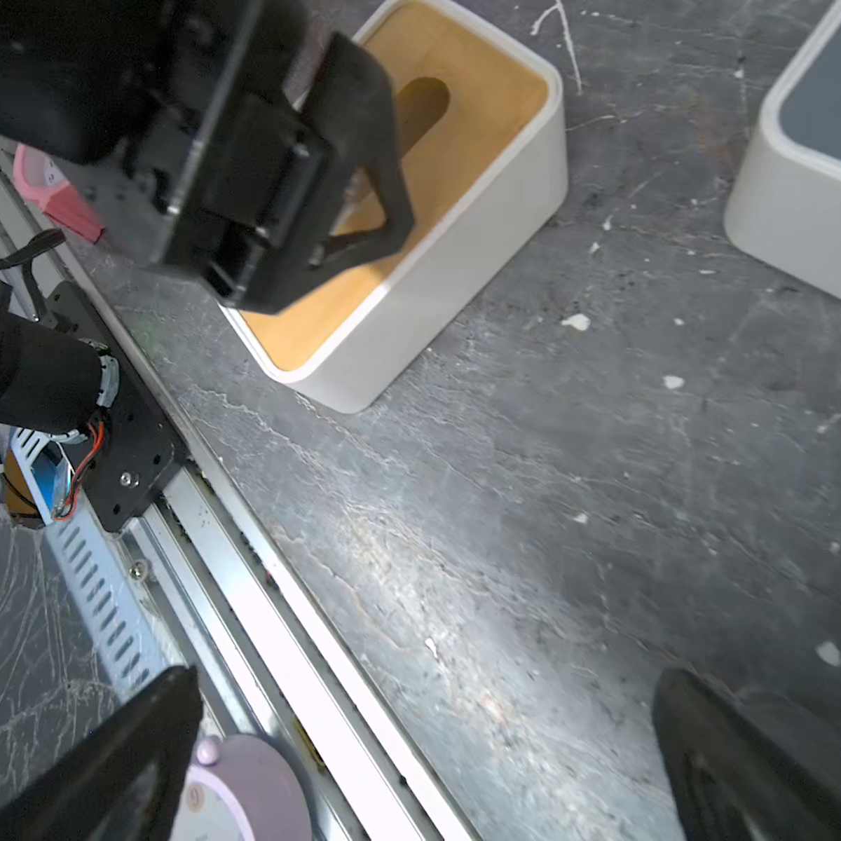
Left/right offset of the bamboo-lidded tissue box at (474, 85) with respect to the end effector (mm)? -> 16 mm to the right or so.
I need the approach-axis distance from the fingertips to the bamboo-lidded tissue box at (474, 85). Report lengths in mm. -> 185 mm in the pointing direction.
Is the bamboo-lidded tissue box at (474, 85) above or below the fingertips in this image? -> The bamboo-lidded tissue box at (474, 85) appears above the fingertips in the image.
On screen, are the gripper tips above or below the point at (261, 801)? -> In the photo, the gripper tips are above the point at (261, 801).
